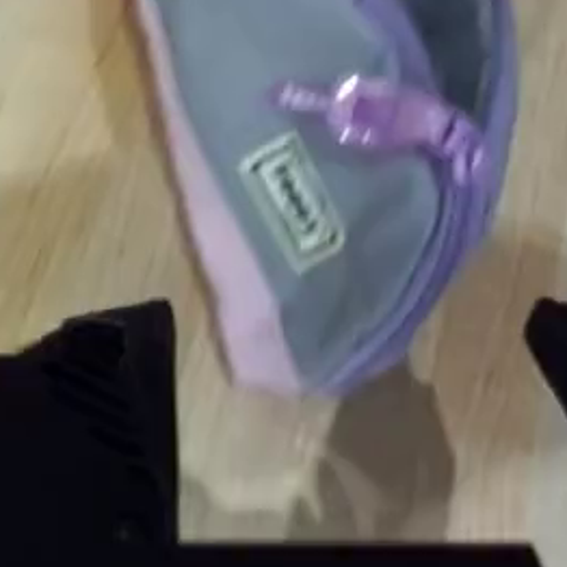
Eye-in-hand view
the small white label near column 288, row 191 measured width: 0.021m.
camera depth of the small white label near column 288, row 191: 0.246m.
the small white label near column 288, row 191 estimated length: 0.041m.
